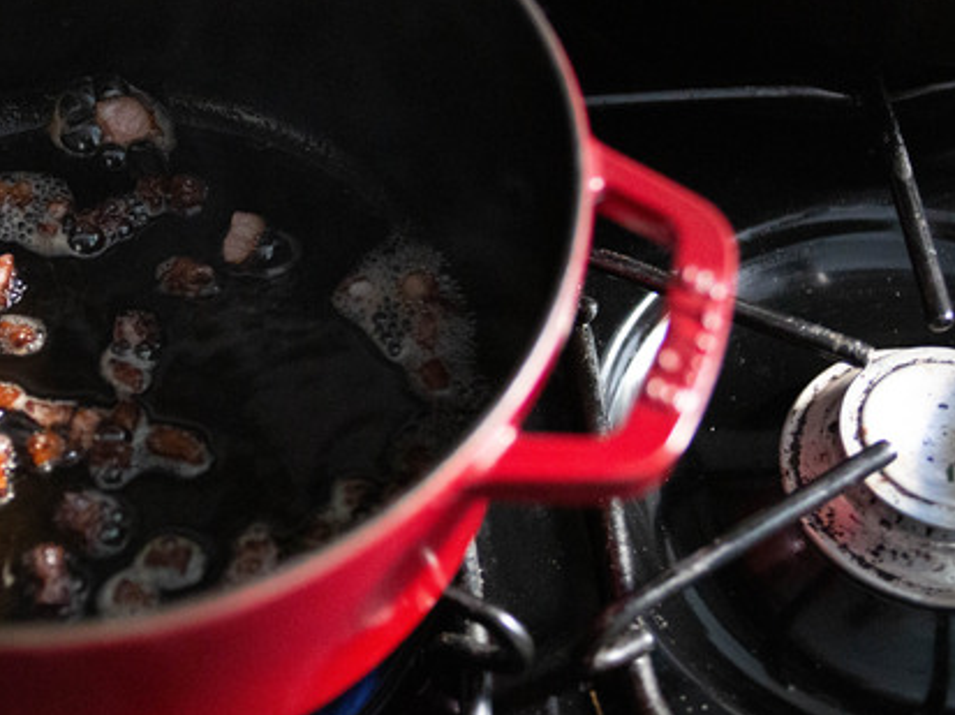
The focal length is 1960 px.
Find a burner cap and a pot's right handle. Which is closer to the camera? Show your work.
Burner cap: pixel (933, 473), depth: about 48.0 cm
Pot's right handle: pixel (667, 373), depth: about 40.2 cm
Depths: 40.2 < 48.0
Answer: pot's right handle
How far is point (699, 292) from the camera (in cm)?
41.0
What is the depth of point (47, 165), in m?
0.58
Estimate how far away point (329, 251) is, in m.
0.56
